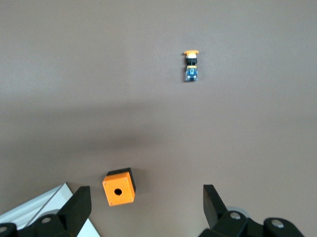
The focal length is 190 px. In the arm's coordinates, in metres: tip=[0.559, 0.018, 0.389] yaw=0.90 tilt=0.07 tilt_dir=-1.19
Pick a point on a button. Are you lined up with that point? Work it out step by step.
Button: pixel (191, 67)
Going straight down, the gripper lands at: (159, 115)
Error right in the image ≈ 0.085 m
Error up in the image ≈ 0.130 m
Image right, in the arm's axes = (cos(yaw), sin(yaw)) = (cos(0.90), sin(0.90)) = (0.622, 0.783)
Image up, in the arm's axes = (-sin(yaw), cos(yaw)) = (-0.783, 0.622)
Move = error right × image right + error up × image up = 0.085 × (0.622, 0.783) + 0.130 × (-0.783, 0.622) = (-0.049, 0.147) m
Goal = tip + move = (0.559, 0.018) + (-0.049, 0.147) = (0.510, 0.165) m
Length of the move = √((-0.049)² + 0.147²) = 0.155 m
Lined up (within 0.02 m)? 0.155 ≥ 0.02, so no
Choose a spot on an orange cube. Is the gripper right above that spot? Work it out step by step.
Orange cube: pixel (119, 187)
Going straight down, the gripper lands at: (159, 115)
Error right in the image ≈ -0.113 m
Error up in the image ≈ -0.191 m
Image right, in the arm's axes = (cos(yaw), sin(yaw)) = (cos(0.90), sin(0.90)) = (0.622, 0.783)
Image up, in the arm's axes = (-sin(yaw), cos(yaw)) = (-0.783, 0.622)
Move = error right × image right + error up × image up = -0.113 × (0.622, 0.783) + (-0.191) × (-0.783, 0.622) = (0.079, -0.207) m
Goal = tip + move = (0.559, 0.018) + (0.079, -0.207) = (0.638, -0.189) m
Length of the move = √(0.079² + (-0.207)²) = 0.222 m
Lined up (within 0.02 m)? 0.222 ≥ 0.02, so no
